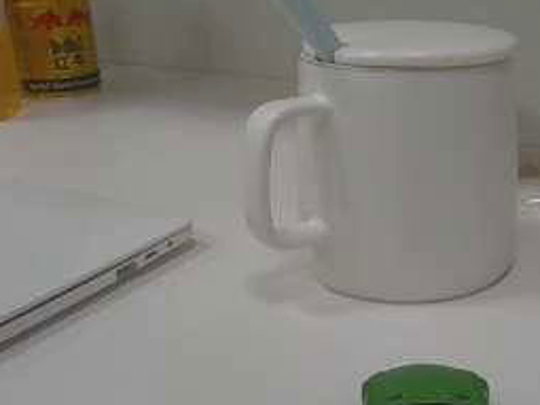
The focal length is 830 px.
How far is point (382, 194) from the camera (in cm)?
30.7
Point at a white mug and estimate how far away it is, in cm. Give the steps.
Location: (405, 136)
Endpoints: (246, 161), (515, 161)
Size in pixels = 515 - 246 = 269 px
Physical size ≈ 10.5 cm
Distance from the camera = focal length × physical size / size in pixels = 830 × 10.5 / 269 = 32.4 cm
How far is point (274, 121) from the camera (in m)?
0.29
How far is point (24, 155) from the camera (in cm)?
52.7
